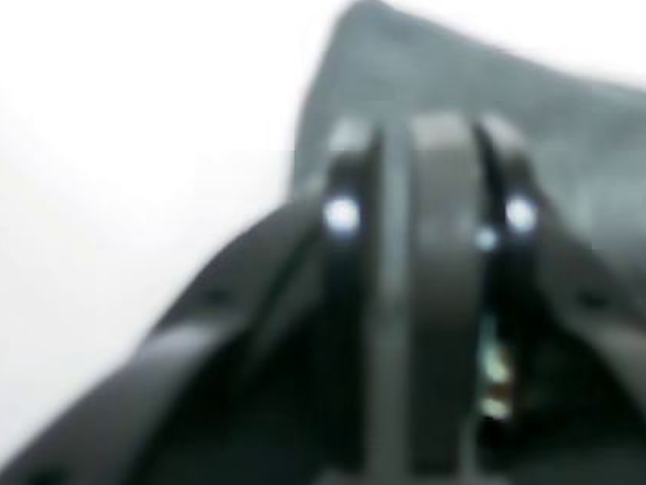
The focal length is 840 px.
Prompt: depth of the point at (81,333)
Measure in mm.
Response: 175 millimeters

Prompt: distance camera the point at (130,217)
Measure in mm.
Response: 177 millimeters

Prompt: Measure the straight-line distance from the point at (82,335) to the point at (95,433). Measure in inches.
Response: 4.3 inches

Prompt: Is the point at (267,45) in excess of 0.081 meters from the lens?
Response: Yes

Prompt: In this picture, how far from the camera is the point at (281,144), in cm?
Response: 18.2 centimeters

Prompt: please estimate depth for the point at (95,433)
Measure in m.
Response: 0.071 meters

